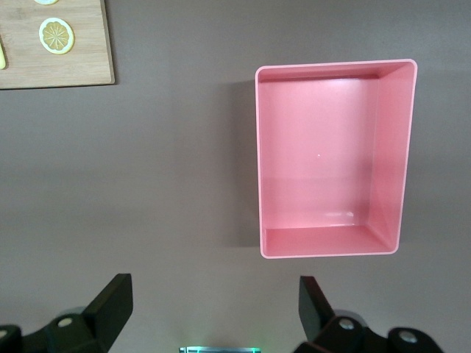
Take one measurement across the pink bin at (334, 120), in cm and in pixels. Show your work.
Actual size ~ 25.4 cm
Opposite edges: (258, 161), (407, 156)
Size in the image = sqrt((407 - 258)**2 + (161 - 156)**2) = 149 px
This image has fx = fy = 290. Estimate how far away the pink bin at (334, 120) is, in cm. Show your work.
Depth = focal length * actual size / size in the image = 290 * 25.4 / 149 = 49.4 cm
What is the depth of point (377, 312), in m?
0.641
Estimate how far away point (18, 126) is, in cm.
55.2
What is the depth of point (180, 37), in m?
0.507
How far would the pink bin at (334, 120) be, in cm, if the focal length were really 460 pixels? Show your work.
Depth = focal length * actual size / size in the image = 460 * 25.4 / 149 = 78.4 cm
